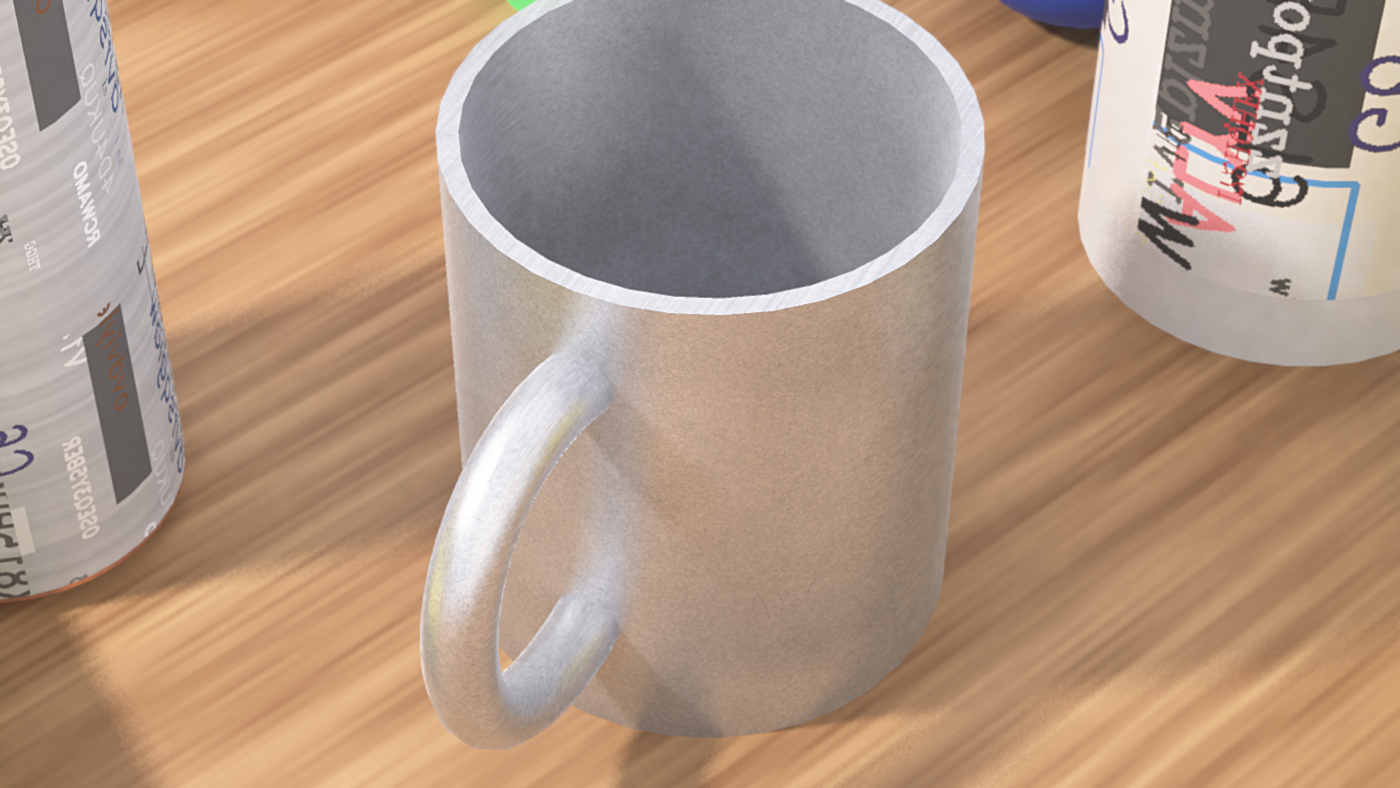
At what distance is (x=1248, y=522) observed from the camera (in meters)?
0.45

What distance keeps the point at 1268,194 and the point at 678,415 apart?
12.5cm

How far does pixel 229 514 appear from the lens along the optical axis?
44.7cm

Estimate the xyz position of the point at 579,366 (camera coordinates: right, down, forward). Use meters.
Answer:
(-0.015, -0.004, 0.365)

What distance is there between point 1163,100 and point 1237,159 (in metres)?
0.01

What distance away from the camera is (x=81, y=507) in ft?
1.38

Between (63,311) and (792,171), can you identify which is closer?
(63,311)

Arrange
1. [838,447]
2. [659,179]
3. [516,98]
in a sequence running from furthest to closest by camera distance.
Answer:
[659,179], [516,98], [838,447]

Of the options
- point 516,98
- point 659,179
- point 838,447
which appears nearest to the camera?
point 838,447

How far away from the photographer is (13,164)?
0.38 metres

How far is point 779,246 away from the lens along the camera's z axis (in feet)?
1.44

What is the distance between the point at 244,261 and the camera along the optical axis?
1.603 ft

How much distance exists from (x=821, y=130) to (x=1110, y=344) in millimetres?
80

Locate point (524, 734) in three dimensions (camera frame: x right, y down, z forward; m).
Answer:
(-0.024, 0.046, 0.384)

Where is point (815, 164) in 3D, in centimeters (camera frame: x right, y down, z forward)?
(1.7, -3.4, 42.6)

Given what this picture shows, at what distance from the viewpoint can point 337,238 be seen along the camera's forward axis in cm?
49.3

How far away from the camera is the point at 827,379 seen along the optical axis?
36.9 cm

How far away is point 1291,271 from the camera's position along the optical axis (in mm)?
457

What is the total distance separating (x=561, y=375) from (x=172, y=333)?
0.13m

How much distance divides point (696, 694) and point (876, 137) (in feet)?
0.28

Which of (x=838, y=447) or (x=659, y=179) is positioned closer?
(x=838, y=447)

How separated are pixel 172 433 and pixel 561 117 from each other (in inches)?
3.13
